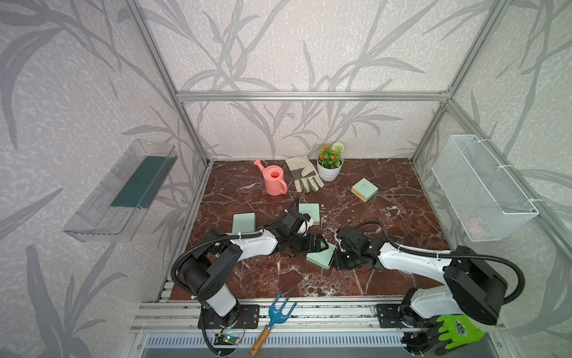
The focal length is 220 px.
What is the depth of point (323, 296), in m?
0.796
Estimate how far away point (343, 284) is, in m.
0.823
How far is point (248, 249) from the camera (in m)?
0.536
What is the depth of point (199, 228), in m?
0.972
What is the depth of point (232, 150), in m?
1.224
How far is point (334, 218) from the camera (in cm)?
100.0
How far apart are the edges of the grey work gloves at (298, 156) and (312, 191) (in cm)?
24.3
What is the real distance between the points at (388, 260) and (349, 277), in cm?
30.1
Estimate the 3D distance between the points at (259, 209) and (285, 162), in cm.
32.4
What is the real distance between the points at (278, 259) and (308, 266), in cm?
12.1
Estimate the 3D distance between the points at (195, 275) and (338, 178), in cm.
83.3
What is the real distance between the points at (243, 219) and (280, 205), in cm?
18.1
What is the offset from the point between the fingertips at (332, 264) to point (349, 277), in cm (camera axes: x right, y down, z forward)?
6.5, 4.2, -1.9
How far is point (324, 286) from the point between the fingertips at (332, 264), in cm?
8.6
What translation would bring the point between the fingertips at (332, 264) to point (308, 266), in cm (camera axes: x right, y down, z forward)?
-9.3, 0.9, 0.6
